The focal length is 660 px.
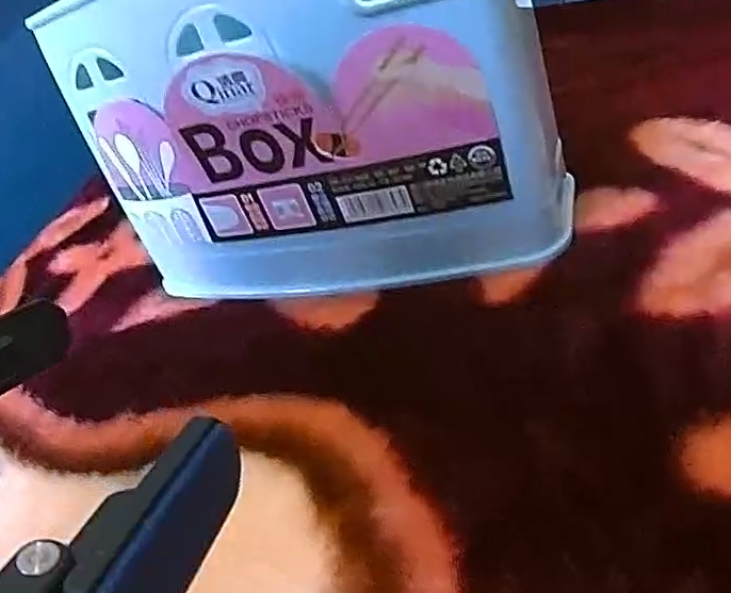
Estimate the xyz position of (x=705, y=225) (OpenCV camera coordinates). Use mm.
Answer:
(119, -24, 206)

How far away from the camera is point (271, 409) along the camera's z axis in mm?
204

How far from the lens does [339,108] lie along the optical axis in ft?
0.67

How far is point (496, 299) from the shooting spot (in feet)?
0.71

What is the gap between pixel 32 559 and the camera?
0.08 meters

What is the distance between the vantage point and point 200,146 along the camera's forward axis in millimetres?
228

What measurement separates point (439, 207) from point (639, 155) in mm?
98

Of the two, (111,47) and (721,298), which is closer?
(721,298)

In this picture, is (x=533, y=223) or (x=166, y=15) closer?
(x=166, y=15)

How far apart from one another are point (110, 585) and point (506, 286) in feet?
0.57

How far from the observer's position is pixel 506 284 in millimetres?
222

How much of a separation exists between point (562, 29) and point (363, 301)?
0.26 m

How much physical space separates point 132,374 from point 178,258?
0.191 ft

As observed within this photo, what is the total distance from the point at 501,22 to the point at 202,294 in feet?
0.58

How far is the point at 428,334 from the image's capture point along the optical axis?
0.696 feet

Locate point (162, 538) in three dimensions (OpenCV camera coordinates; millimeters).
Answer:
(-32, 37, 92)

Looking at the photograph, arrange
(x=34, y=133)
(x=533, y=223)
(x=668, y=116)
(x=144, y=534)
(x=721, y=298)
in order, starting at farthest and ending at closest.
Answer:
(x=34, y=133) → (x=668, y=116) → (x=533, y=223) → (x=721, y=298) → (x=144, y=534)

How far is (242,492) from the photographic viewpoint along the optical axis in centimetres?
18.1

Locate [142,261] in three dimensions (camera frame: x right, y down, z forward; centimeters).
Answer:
(-12.0, -1.7, 33.5)

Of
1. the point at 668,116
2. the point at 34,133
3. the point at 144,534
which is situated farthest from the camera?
the point at 34,133

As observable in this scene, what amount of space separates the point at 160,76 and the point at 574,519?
191 mm

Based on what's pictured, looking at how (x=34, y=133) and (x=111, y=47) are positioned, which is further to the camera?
(x=34, y=133)

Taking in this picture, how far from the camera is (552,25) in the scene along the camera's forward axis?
1.299 feet
